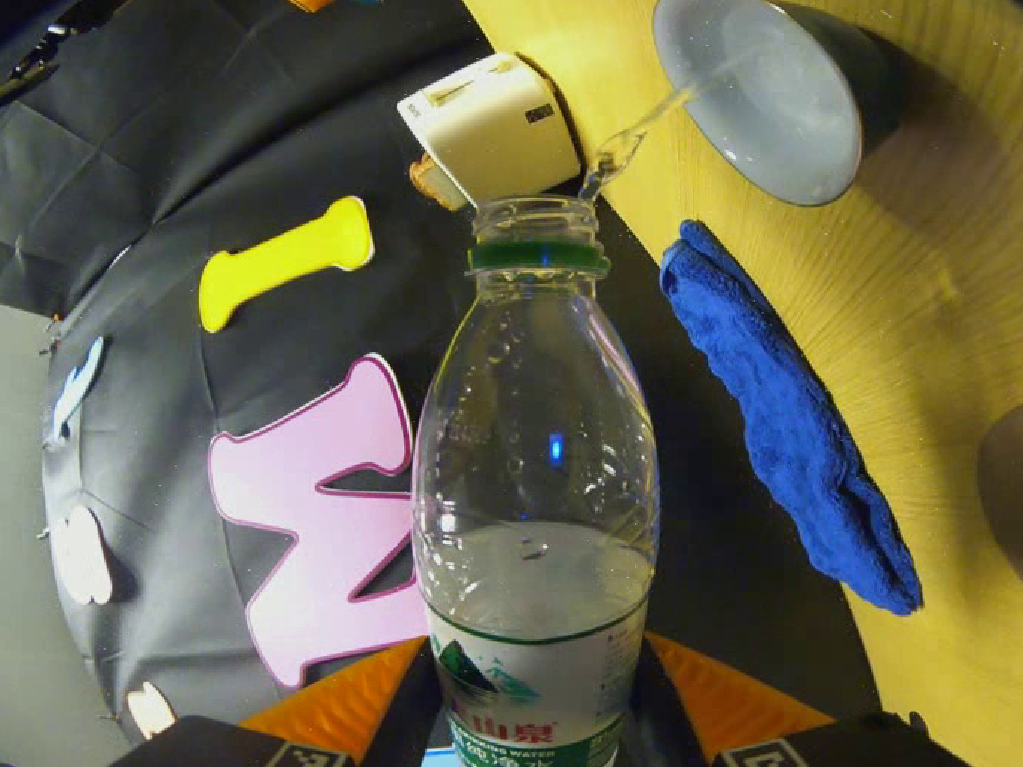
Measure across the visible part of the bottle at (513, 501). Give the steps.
Actual size ~ 5.5 cm
Edges: (414, 501), (657, 501)
Size in pixels = 657 - 414 = 243 px
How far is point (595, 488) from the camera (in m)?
0.097
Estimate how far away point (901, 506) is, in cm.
21.6
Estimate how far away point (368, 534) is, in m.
0.430
